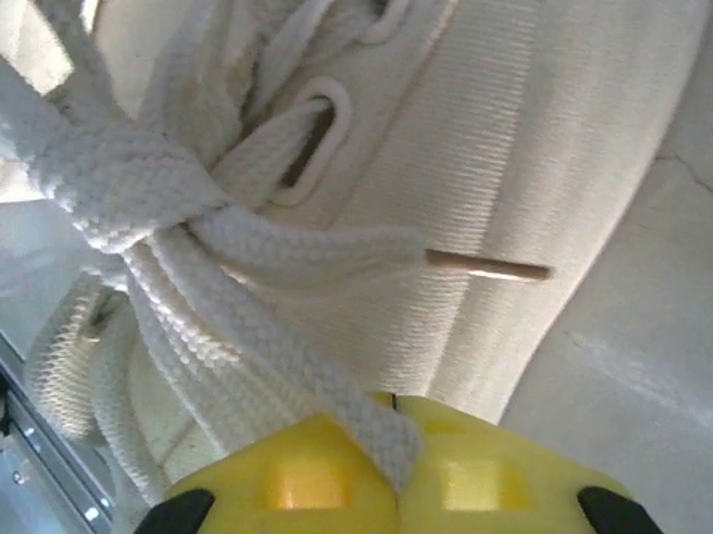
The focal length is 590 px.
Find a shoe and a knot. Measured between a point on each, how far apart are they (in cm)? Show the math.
Shoe: pixel (454, 66), depth ≈ 8.6 cm
Knot: pixel (126, 181), depth ≈ 7.7 cm
Gap in the image plane ≈ 4.7 cm
Depth gap = 8.6 - 7.7 = 0.9 cm
Straight-line distance = √(gap in the image plane² + depth gap²) = √(4.7² + 0.9²) = 4.8 cm
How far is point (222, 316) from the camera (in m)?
0.08
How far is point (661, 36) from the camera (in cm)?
8.8
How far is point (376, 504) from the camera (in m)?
0.06
